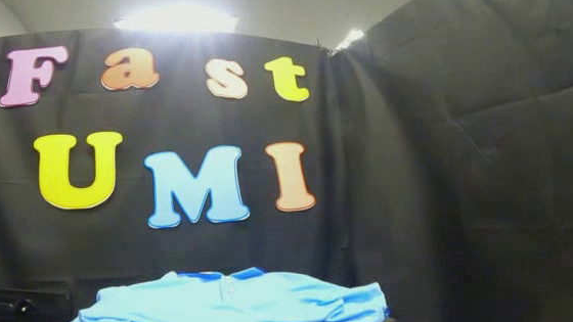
Distance, the spot at [143, 224] to the light blue shirt at [226, 304]? Don't use digits. Answer: Seventy-eight centimetres
Can you tell if the spot at [143, 224] is closer to the camera than the light blue shirt at [226, 304]? Yes or no? Answer: No
What is the distance between the camera and the spot at [8, 98]? Don't use digits. Answer: Ninety-four centimetres
For the spot at [241, 141] and the spot at [169, 226], whose distance to the camera is larger? Answer: The spot at [241, 141]
What is the depth value of the spot at [3, 115]? Don't use digits. Answer: Ninety-one centimetres
Guess how far the spot at [139, 127] is from the lens. Don't use digits. Answer: One hundred fifteen centimetres
